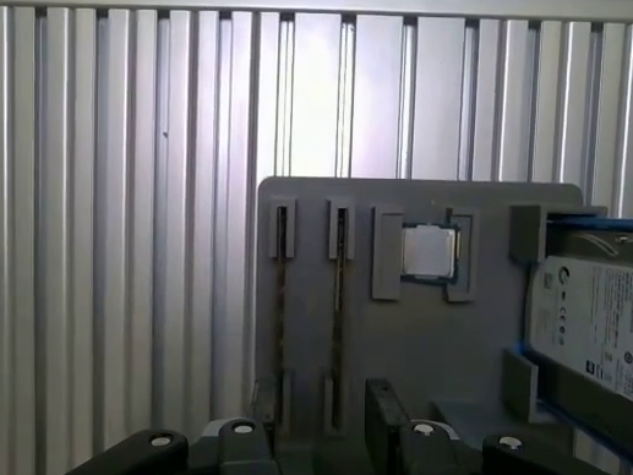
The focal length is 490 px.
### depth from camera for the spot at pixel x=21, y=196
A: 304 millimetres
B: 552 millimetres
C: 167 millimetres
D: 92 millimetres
A

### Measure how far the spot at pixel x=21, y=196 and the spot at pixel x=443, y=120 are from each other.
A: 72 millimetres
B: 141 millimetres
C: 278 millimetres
C

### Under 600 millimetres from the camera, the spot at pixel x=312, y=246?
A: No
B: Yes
B

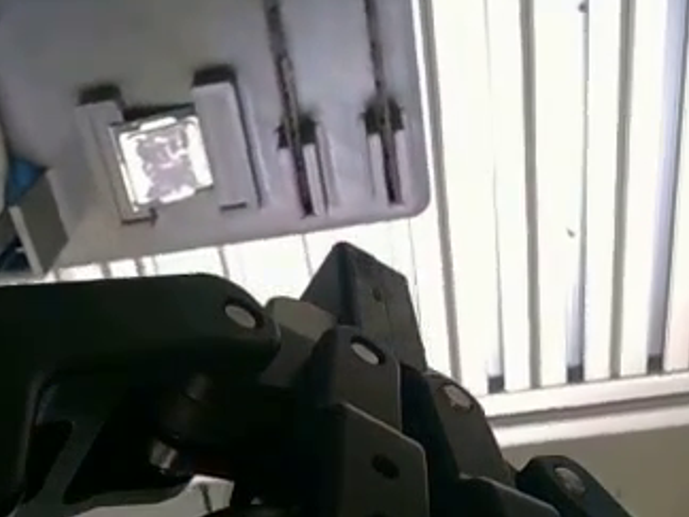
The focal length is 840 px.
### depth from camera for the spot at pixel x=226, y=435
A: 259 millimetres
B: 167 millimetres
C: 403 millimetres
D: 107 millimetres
D

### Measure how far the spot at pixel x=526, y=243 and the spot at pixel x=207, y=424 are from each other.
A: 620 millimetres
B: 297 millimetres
B

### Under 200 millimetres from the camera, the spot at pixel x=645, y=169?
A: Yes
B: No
B

